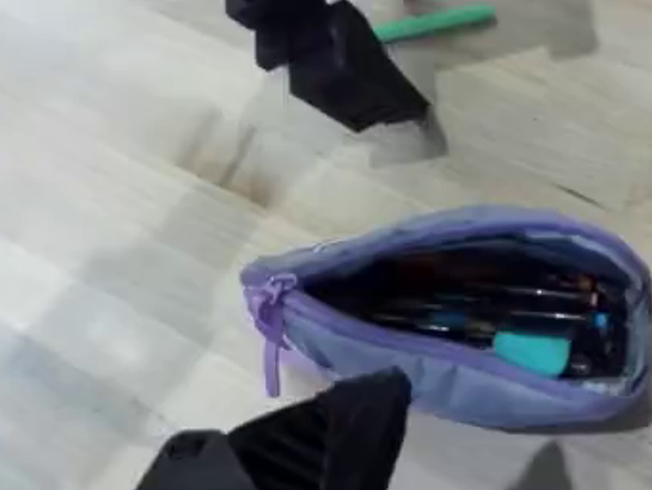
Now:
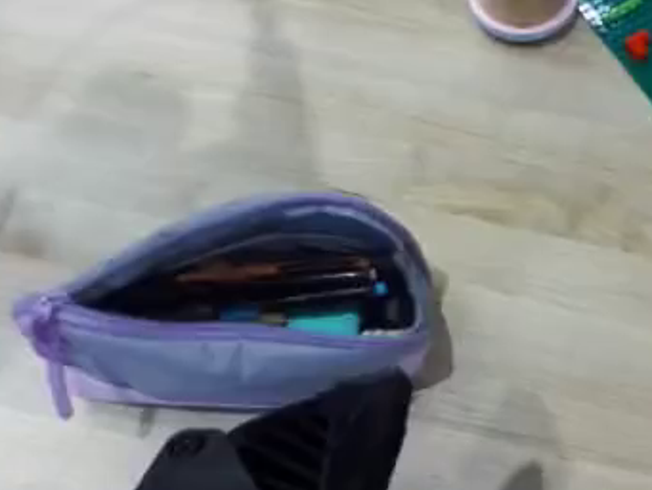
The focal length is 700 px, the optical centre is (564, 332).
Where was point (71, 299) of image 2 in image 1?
[299, 283]
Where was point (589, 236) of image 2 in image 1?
out of view
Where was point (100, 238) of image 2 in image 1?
[323, 197]
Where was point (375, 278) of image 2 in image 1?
[596, 306]
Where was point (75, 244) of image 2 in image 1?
[299, 199]
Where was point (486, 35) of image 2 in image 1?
out of view
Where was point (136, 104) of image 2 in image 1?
hidden
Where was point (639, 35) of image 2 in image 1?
out of view
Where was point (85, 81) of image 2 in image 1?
hidden
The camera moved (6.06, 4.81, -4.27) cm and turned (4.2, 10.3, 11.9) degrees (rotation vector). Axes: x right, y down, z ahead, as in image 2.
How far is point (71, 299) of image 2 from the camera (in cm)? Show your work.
Same point in image 1: (299, 283)
Lens distortion: small
Corrected for the turn = (299, 283) rotated by (-4.2, -10.3, -11.9) degrees = (144, 407)
Parallax in y = 407 − 299 = 108 px
Pixels from centre = 407 − 332 = 75 px
Depth = (focal length × move down − pixels from centre × move ahead) / parallax = (700 × 4.81 − 75 × (-4.27)) / 108 = (3367 − (-320.25)) / 108 = 3687.25 / 108 = 34.1 cm
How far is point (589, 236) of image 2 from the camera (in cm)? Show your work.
Same point in image 1: out of view, so can't triangulate
Estimated depth ≈ 45.8 cm
